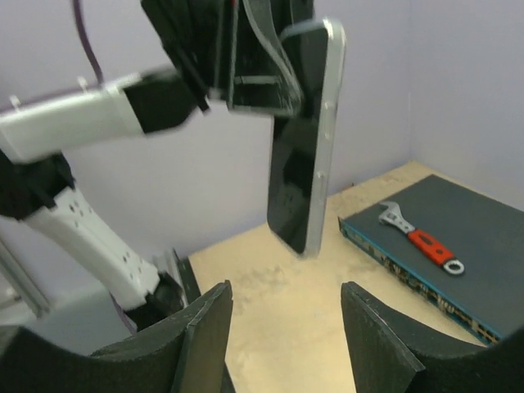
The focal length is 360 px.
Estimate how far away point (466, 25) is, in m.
0.754
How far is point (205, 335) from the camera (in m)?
0.089
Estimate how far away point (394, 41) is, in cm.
90.0
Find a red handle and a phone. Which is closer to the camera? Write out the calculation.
Red handle: pixel (434, 250), depth: about 65.7 cm
Phone: pixel (313, 40), depth: about 21.4 cm
Compare the depths: 21.4 < 65.7
Answer: phone
